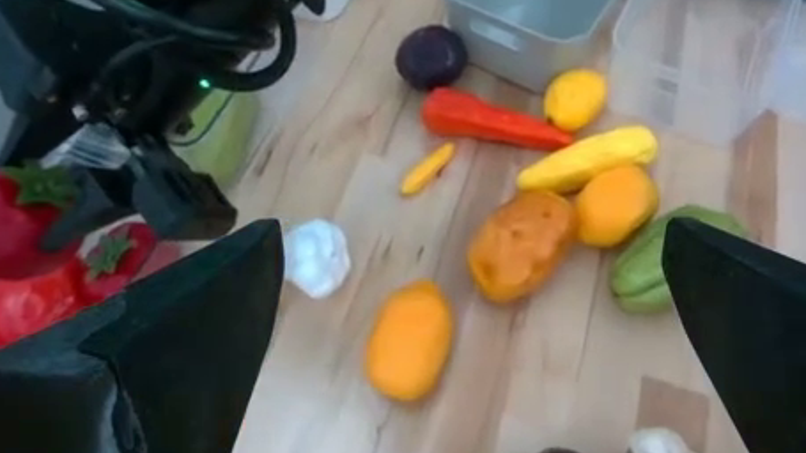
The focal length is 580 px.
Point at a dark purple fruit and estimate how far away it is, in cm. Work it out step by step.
Location: (434, 52)
Edges: (397, 69), (464, 46)
Size in pixels = sqrt((464 - 397)^2 + (69 - 46)^2) = 71 px
Actual size: about 6.5 cm
Depth = focal length * actual size / size in pixels = 580 * 6.5 / 71 = 53.1 cm
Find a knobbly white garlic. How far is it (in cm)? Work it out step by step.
Location: (316, 250)
Edges: (314, 220), (320, 297)
Size in pixels = sqrt((320 - 314)^2 + (297 - 220)^2) = 77 px
Actual size: about 5.7 cm
Depth = focal length * actual size / size in pixels = 580 * 5.7 / 77 = 42.9 cm
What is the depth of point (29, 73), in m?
0.258
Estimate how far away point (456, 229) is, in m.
0.478
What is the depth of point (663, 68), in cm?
46.9
